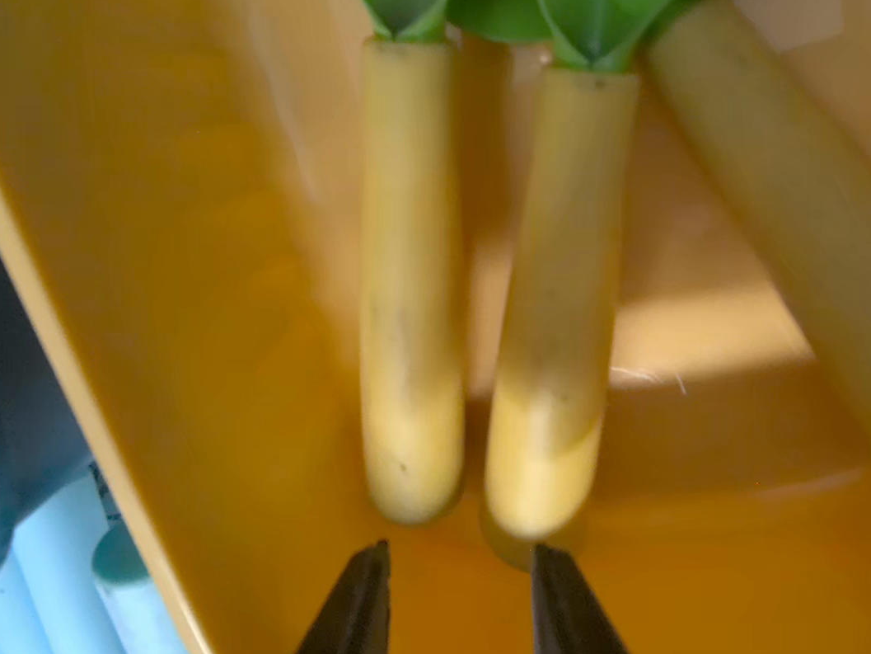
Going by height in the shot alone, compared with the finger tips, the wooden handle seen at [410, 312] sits higher.
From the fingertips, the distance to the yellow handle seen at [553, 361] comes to 1.5in.
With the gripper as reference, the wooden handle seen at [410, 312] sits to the left.
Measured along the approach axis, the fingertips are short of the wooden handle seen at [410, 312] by 1.2in.
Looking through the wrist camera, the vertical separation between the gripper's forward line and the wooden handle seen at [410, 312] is 1.2in up.
